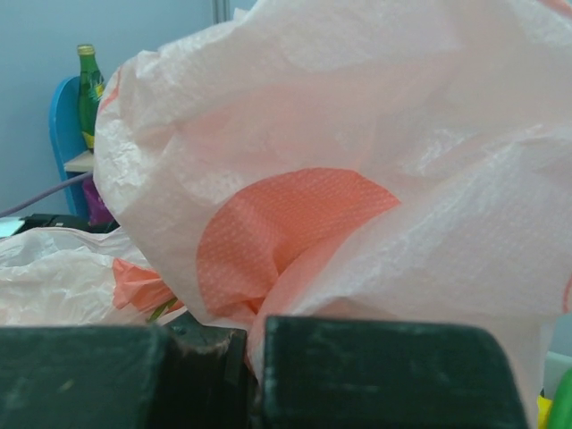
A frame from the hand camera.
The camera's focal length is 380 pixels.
* **range the green vegetable at (570, 397) to the spot at (328, 31):** 0.708 m.
* **the spot at (559, 149) ↔ the spot at (323, 399) distance:** 0.071 m.
* **the green vegetable at (570, 397) depth from viewpoint:** 0.566 m.
